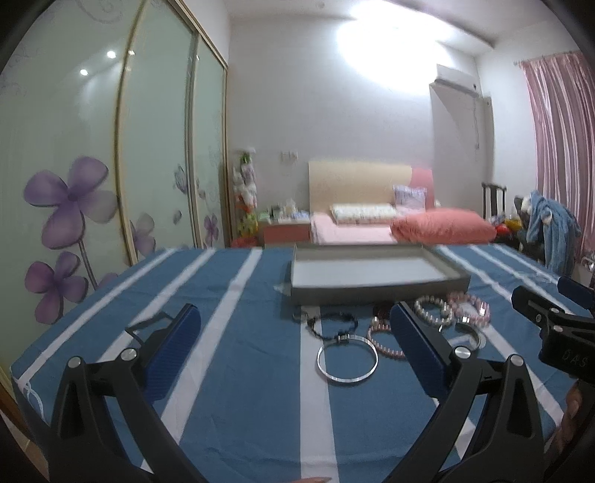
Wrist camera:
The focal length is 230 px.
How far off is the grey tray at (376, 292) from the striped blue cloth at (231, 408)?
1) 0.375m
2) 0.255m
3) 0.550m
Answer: 2
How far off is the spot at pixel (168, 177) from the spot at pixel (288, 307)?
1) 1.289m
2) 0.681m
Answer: 1
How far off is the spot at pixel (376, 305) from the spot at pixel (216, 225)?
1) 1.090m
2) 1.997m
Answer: 2
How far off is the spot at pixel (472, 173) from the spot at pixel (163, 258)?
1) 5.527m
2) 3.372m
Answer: 2
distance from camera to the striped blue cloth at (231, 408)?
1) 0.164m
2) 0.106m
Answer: 1
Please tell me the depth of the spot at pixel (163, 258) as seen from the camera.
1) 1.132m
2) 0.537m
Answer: 2
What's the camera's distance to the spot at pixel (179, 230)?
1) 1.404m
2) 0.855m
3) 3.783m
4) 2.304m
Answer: 1
